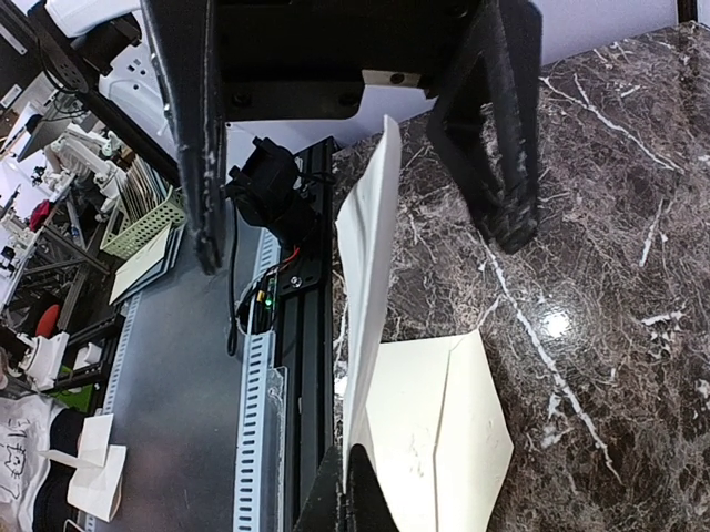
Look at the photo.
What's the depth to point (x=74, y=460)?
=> 467 millimeters
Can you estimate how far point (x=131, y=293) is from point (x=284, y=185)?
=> 498 millimeters
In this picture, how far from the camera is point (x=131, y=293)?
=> 722 millimeters
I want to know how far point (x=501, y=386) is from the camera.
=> 290 millimeters
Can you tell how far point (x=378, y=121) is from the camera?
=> 612 millimeters
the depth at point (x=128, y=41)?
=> 317 millimeters
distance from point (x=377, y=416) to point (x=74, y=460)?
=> 534 millimeters
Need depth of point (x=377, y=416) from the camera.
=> 328 millimeters
